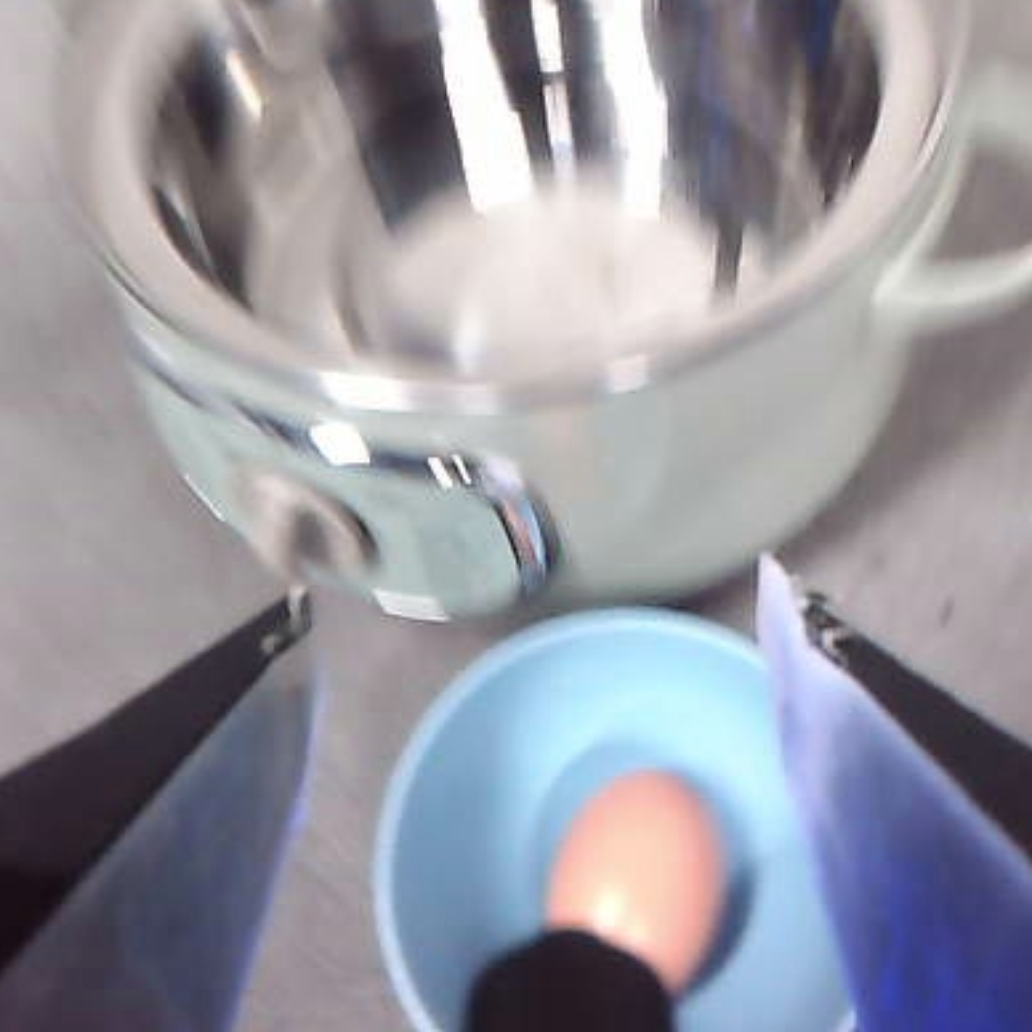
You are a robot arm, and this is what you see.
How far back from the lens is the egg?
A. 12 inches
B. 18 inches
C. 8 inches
A. 12 inches

